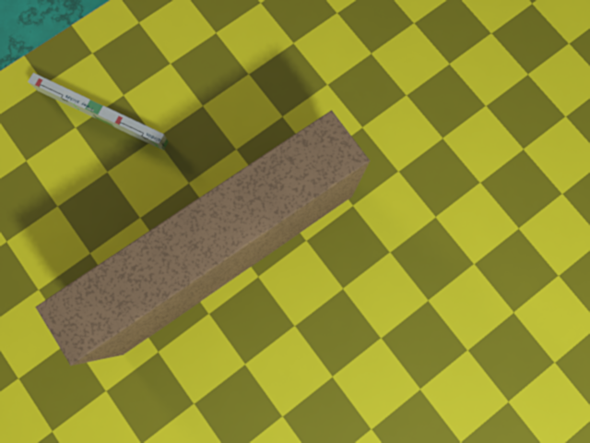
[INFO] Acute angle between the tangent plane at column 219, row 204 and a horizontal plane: 0°
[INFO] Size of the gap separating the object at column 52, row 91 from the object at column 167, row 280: 0.081 metres
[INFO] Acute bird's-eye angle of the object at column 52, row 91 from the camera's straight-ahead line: 68°
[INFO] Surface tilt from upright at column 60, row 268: 90°
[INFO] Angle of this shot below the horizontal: 79°
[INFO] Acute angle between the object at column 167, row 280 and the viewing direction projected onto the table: 52°
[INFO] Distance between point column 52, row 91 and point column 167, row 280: 0.217 metres
